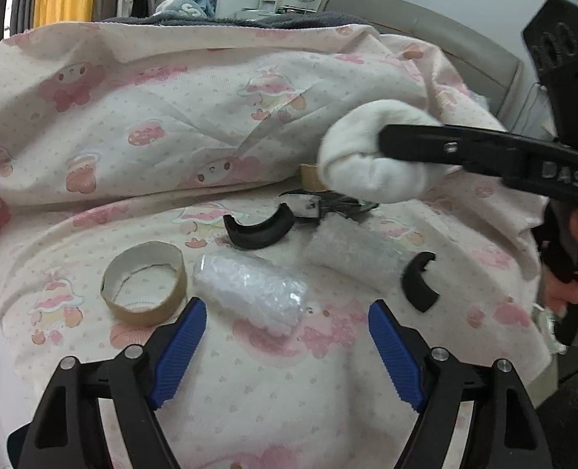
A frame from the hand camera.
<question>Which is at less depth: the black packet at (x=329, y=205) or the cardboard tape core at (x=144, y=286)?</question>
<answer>cardboard tape core</answer>
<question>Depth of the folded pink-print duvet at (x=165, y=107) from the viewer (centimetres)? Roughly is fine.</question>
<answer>16</answer>
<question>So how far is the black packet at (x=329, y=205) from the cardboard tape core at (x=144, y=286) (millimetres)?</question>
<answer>140</answer>
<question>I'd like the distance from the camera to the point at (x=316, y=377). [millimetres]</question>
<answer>118</answer>
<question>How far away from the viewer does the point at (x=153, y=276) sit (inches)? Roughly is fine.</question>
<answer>6</answer>
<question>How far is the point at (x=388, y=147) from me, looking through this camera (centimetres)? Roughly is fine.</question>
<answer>11</answer>
